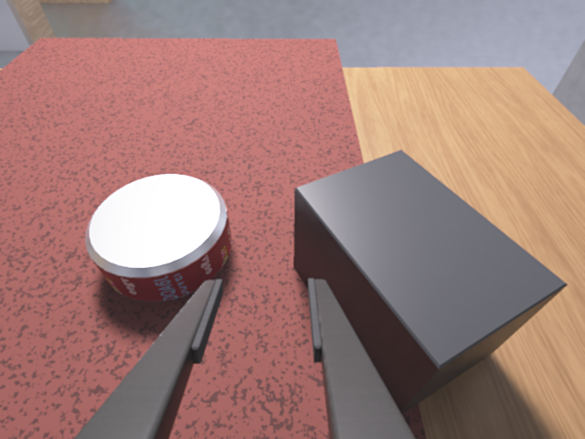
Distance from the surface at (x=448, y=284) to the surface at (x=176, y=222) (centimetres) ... 15.3
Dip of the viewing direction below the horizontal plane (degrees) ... 48
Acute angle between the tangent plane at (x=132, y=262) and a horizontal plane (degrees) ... 1
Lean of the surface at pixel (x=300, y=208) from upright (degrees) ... 0
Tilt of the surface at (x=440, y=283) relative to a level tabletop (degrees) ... 0
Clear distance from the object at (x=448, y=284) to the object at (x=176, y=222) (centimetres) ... 4.4
